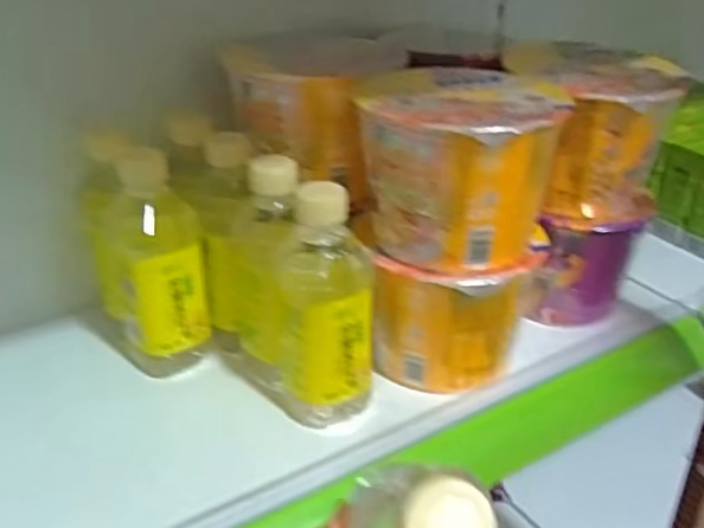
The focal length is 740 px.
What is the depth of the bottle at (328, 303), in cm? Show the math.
Edge pixels: (322, 180), (322, 428)
True size ≈ 17.0 cm
Apparent size = 428 − 180 = 248 px
Distance = focal length × true size / apparent size = 740 × 17.0 / 248 = 50.7 cm
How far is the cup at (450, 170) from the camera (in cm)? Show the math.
Edge pixels: (356, 105), (571, 105)
True size ≈ 15.2 cm
Apparent size = 571 − 356 = 215 px
Distance = focal length × true size / apparent size = 740 × 15.2 / 215 = 52.3 cm
